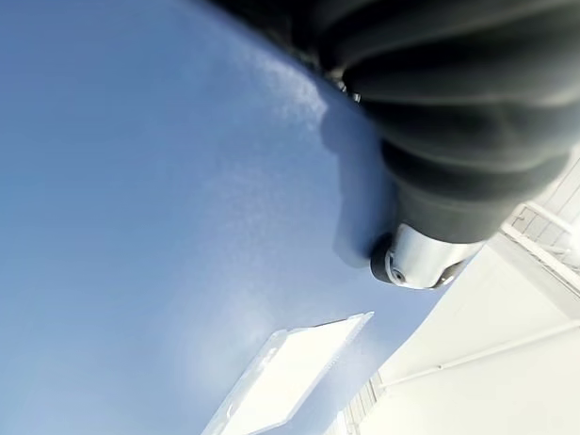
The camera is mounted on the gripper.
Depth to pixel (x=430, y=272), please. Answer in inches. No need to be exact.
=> Pixel (x=430, y=272) sits about 3 inches away.
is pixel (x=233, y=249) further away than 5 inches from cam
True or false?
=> false
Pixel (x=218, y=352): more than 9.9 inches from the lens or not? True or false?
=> false
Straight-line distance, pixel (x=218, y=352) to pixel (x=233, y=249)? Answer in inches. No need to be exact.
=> Close to 2 inches.
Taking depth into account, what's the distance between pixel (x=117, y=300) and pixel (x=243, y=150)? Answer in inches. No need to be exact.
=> My estimate is 2 inches.
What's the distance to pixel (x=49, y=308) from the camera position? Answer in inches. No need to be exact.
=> Pixel (x=49, y=308) sits about 3 inches away.
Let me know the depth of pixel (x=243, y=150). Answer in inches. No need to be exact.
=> About 3 inches from the camera.
